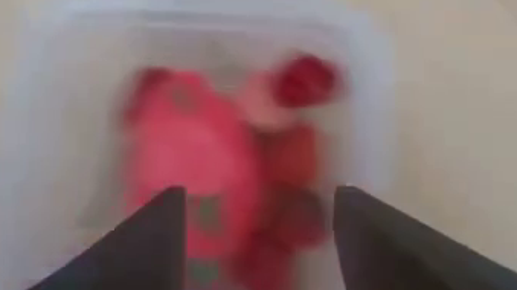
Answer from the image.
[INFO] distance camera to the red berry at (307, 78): 15.7cm
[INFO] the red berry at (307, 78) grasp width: 2.0cm
